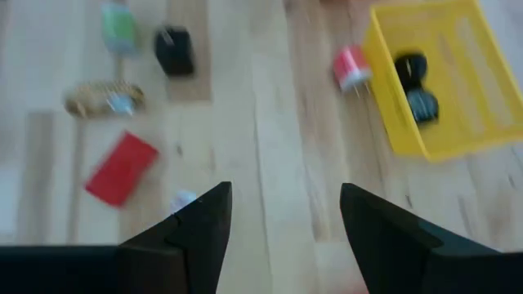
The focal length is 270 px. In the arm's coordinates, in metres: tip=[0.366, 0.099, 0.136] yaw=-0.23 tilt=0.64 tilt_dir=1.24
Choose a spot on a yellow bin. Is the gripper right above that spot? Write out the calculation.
Yellow bin: pixel (438, 28)
Spot straight below the gripper: (261, 210)
Gap right in the picture: about 0.190 m
Gap up in the picture: about 0.192 m
Picture right, in the arm's axes = (cos(yaw), sin(yaw)) = (cos(-0.23), sin(-0.23)) = (0.974, -0.228)
Picture up, in the arm's axes = (-sin(yaw), cos(yaw)) = (0.228, 0.974)
Move = gap right * picture right + gap up * picture up = 0.190 * (0.974, -0.228) + 0.192 * (0.228, 0.974) = (0.229, 0.144) m
New position = tip + move = (0.366, 0.099) + (0.229, 0.144) = (0.595, 0.243) m
Length of the move = sqrt(0.229^2 + 0.144^2) = 0.271 m
Lined up (within 0.02 m)? 0.271 >= 0.02, so no
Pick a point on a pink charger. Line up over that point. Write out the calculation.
Pink charger: pixel (353, 73)
Spot straight below the gripper: (261, 210)
Gap right in the picture: about 0.088 m
Gap up in the picture: about 0.132 m
Picture right, in the arm's axes = (cos(yaw), sin(yaw)) = (cos(-0.23), sin(-0.23)) = (0.974, -0.228)
Picture up, in the arm's axes = (-sin(yaw), cos(yaw)) = (0.228, 0.974)
Move = gap right * picture right + gap up * picture up = 0.088 * (0.974, -0.228) + 0.132 * (0.228, 0.974) = (0.116, 0.109) m
New position = tip + move = (0.366, 0.099) + (0.116, 0.109) = (0.482, 0.208) m
Length of the move = sqrt(0.116^2 + 0.109^2) = 0.159 m
Lined up already (within 0.02 m)? 0.159 >= 0.02, so no
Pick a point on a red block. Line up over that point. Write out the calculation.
Red block: pixel (111, 184)
Spot straight below the gripper: (261, 210)
Gap right in the picture: about -0.133 m
Gap up in the picture: about 0.021 m
Picture right, in the arm's axes = (cos(yaw), sin(yaw)) = (cos(-0.23), sin(-0.23)) = (0.974, -0.228)
Picture up, in the arm's axes = (-sin(yaw), cos(yaw)) = (0.228, 0.974)
Move = gap right * picture right + gap up * picture up = -0.133 * (0.974, -0.228) + 0.021 * (0.228, 0.974) = (-0.125, 0.051) m
New position = tip + move = (0.366, 0.099) + (-0.125, 0.051) = (0.241, 0.150) m
Length of the move = sqrt((-0.125)^2 + 0.051^2) = 0.135 m
Lined up already (within 0.02 m)? 0.135 >= 0.02, so no
